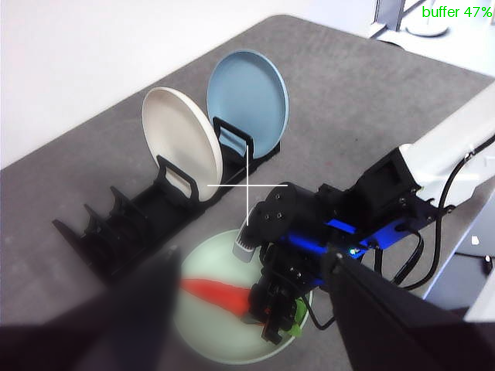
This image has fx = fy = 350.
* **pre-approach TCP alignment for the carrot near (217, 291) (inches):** left: 2.0 and down: 9.9
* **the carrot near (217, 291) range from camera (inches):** 20.2
